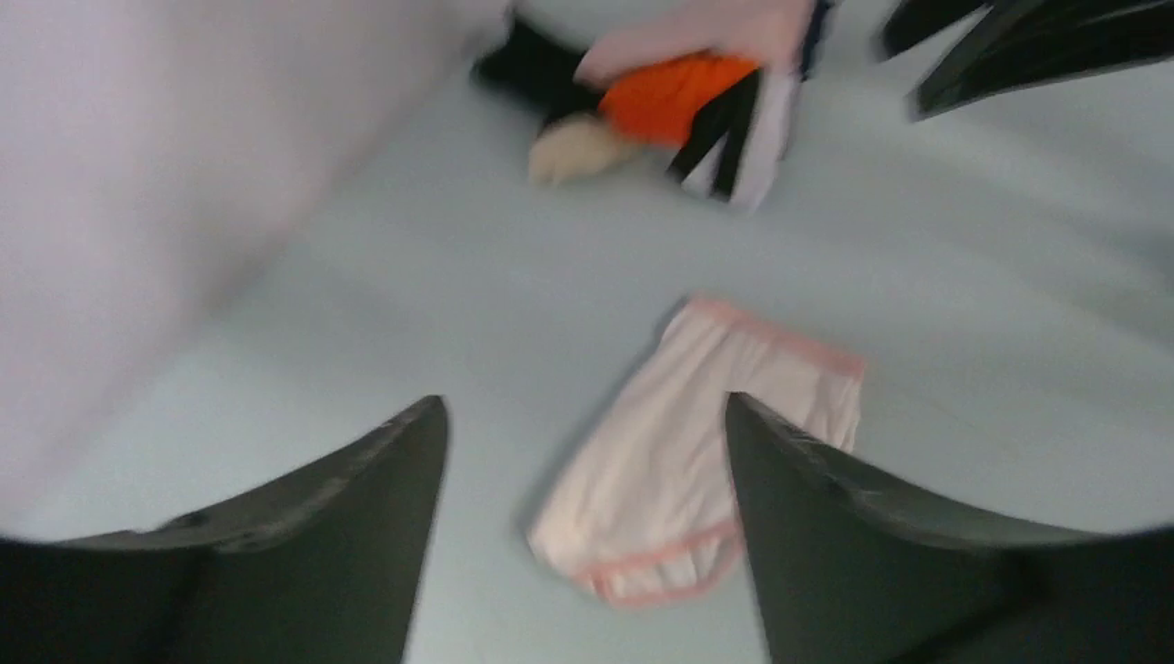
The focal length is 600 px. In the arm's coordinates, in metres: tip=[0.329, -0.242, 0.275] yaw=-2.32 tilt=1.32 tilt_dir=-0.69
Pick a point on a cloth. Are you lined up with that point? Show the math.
Cloth: pixel (637, 531)
Spot straight below the gripper: (670, 536)
Gap right in the image ≈ -0.021 m
Gap up in the image ≈ 0.004 m
Image right, in the arm's axes = (cos(yaw), sin(yaw)) = (cos(-2.32), sin(-2.32)) = (-0.681, -0.732)
Image up, in the arm's axes = (-sin(yaw), cos(yaw)) = (0.732, -0.681)
Move = gap right * image right + gap up * image up = -0.021 * (-0.681, -0.732) + 0.004 * (0.732, -0.681) = (0.017, 0.013) m
Goal = tip + move = (0.329, -0.242) + (0.017, 0.013) = (0.346, -0.229) m
Length of the move = sqrt(0.017^2 + 0.013^2) = 0.021 m
Lined up (within 0.02 m)? 0.021 >= 0.02, so no
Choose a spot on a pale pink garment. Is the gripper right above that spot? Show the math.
Pale pink garment: pixel (752, 28)
Spot straight below the gripper: (670, 536)
Gap right in the image ≈ 0.091 m
Gap up in the image ≈ 0.370 m
Image right, in the arm's axes = (cos(yaw), sin(yaw)) = (cos(-2.32), sin(-2.32)) = (-0.681, -0.732)
Image up, in the arm's axes = (-sin(yaw), cos(yaw)) = (0.732, -0.681)
Move = gap right * image right + gap up * image up = 0.091 * (-0.681, -0.732) + 0.370 * (0.732, -0.681) = (0.209, -0.319) m
Goal = tip + move = (0.329, -0.242) + (0.209, -0.319) = (0.538, -0.561) m
Length of the move = sqrt(0.209^2 + (-0.319)^2) = 0.381 m
Lined up (within 0.02 m)? 0.381 >= 0.02, so no
